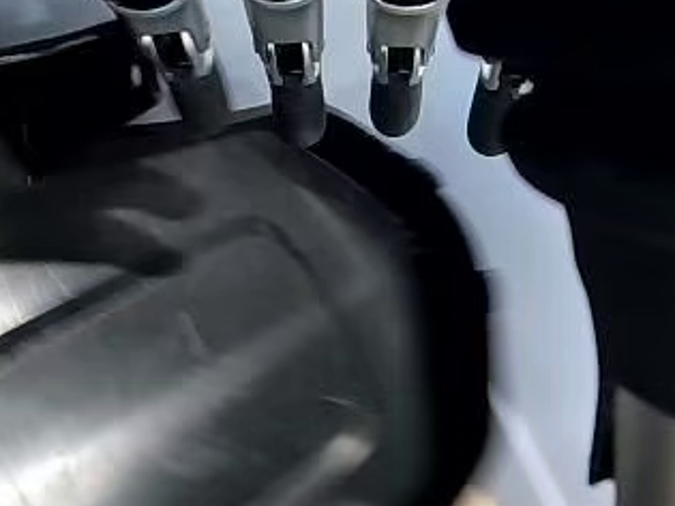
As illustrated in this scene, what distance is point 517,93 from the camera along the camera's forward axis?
5.60 inches

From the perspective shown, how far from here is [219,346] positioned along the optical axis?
199 millimetres

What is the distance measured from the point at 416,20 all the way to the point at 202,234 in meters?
0.100

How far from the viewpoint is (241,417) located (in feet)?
0.640

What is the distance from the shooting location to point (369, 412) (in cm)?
22.1

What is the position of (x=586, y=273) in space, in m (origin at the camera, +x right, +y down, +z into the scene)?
(0.027, 0.002, 0.072)

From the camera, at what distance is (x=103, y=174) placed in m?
0.205

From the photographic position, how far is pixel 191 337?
0.639ft

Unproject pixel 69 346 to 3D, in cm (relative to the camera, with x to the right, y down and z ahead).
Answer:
(-7.1, 2.5, 17.6)

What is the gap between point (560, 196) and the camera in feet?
0.223

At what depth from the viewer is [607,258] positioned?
68 mm

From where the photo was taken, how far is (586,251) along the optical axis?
0.070m

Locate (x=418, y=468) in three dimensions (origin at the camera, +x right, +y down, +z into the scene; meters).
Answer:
(0.028, 0.074, 0.226)

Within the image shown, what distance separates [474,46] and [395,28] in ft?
0.282
